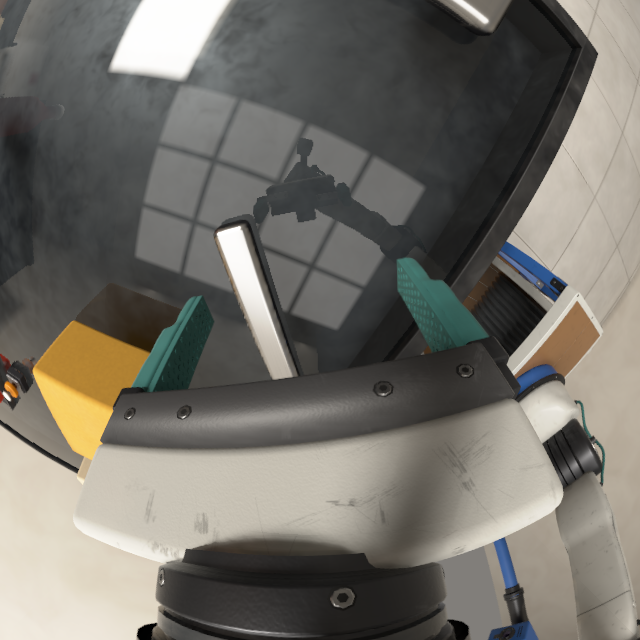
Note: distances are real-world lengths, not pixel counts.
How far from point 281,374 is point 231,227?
0.590ft

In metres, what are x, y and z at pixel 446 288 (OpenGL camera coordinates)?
(0.055, 0.014, -0.110)

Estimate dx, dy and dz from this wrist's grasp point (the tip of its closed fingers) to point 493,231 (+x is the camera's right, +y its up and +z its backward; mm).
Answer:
(194, 77, -87)

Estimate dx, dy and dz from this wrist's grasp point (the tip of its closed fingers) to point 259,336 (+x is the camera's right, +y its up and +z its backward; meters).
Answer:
(-0.053, -0.034, -0.134)

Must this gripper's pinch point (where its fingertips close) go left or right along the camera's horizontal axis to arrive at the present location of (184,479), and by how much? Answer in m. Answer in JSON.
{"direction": "left", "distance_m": 0.017}

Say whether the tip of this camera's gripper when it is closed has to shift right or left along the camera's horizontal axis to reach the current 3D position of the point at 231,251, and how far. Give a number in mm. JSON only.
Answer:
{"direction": "left", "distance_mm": 67}

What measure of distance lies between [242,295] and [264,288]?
0.02 metres

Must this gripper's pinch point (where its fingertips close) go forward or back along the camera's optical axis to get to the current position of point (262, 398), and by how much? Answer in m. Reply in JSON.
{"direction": "back", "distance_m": 0.088}

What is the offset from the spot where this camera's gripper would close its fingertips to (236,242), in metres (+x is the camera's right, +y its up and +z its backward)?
(-0.061, 0.051, -0.073)

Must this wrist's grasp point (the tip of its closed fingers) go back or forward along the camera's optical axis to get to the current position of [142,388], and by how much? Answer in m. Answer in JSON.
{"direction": "back", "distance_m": 0.064}

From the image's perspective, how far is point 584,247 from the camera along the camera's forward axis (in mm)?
1128

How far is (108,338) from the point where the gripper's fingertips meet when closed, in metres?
0.31

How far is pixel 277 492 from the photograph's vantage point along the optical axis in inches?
1.68

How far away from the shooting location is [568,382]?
1754 mm

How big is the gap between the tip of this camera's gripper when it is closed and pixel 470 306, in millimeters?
1246

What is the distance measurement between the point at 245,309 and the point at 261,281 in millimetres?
35

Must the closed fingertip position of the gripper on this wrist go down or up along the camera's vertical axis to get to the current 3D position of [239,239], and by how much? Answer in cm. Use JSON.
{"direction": "up", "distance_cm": 5.4}

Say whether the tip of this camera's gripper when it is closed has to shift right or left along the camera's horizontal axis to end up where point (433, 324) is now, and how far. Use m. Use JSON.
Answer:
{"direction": "right", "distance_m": 0.056}

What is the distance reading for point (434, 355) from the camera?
0.212 ft

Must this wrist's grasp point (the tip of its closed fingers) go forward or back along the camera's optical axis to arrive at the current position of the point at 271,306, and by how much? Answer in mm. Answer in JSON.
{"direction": "forward", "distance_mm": 117}
